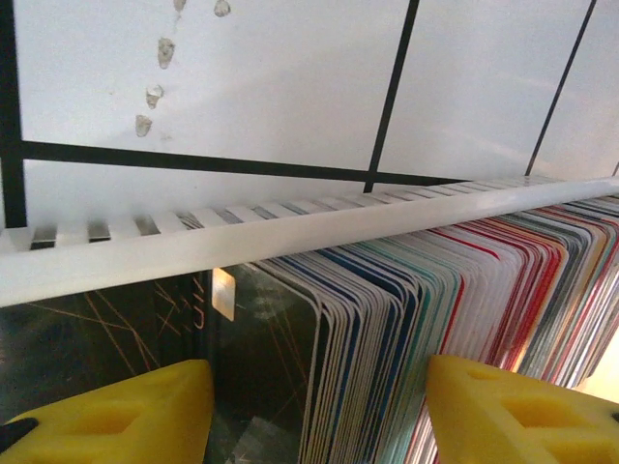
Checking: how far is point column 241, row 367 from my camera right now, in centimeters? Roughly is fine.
9 cm.
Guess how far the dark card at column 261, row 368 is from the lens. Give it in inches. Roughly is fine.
Approximately 3 in.
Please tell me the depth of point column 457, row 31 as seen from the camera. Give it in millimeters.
It's roughly 129 mm from the lens.
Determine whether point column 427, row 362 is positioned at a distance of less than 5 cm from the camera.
no
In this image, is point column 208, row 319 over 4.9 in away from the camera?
no
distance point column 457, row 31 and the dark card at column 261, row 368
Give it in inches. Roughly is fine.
Roughly 5 in.
